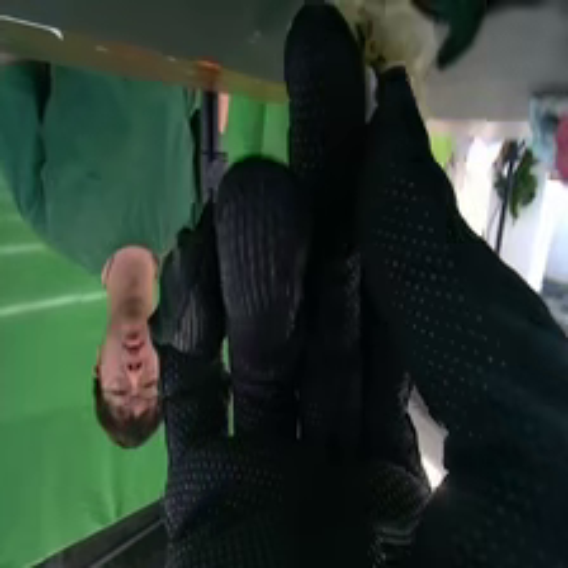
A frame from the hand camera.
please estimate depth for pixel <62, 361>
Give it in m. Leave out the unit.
1.086
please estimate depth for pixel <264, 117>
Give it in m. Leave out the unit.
1.323
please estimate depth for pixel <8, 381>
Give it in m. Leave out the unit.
0.997
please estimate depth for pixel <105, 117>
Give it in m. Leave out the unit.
0.666
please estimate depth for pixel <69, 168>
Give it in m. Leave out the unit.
0.651
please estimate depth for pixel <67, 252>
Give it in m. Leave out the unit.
0.711
